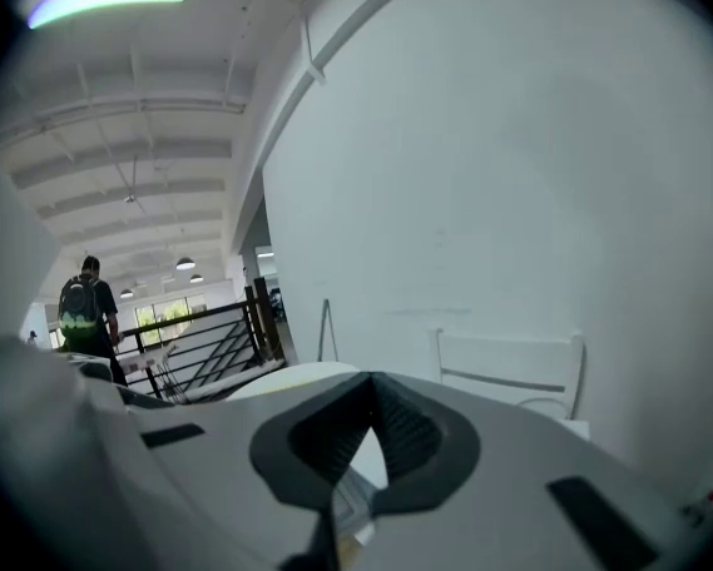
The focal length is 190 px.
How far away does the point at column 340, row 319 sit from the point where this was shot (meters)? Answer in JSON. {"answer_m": 0.850}
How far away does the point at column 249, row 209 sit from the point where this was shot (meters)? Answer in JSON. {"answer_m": 2.126}
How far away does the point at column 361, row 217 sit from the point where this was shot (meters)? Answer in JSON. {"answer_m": 0.625}
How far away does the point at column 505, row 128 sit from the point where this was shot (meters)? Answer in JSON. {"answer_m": 0.249}
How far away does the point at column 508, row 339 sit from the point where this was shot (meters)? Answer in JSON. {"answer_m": 0.328}
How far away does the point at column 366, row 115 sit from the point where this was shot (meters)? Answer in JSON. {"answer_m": 0.507}
